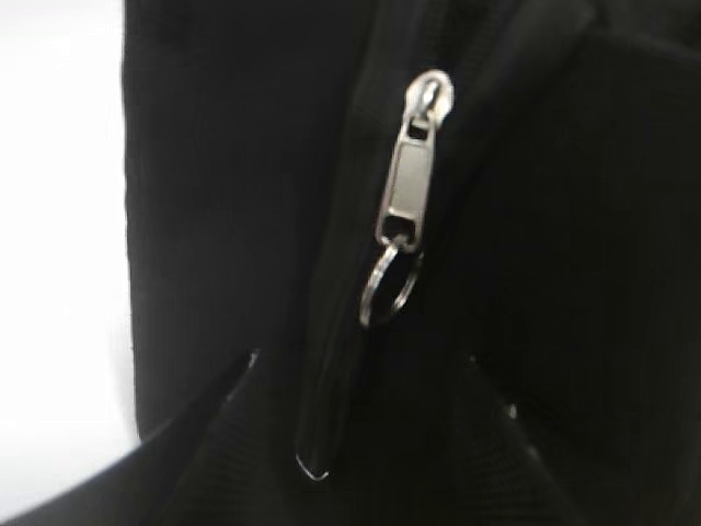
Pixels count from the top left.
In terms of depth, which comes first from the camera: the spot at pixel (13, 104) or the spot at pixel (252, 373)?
spot at pixel (252, 373)
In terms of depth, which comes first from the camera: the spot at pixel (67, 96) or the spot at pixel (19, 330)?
spot at pixel (19, 330)
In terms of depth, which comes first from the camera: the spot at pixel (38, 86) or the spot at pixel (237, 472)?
spot at pixel (237, 472)
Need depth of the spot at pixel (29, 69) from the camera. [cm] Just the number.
34.1
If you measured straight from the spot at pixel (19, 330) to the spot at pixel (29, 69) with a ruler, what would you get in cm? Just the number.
21.2
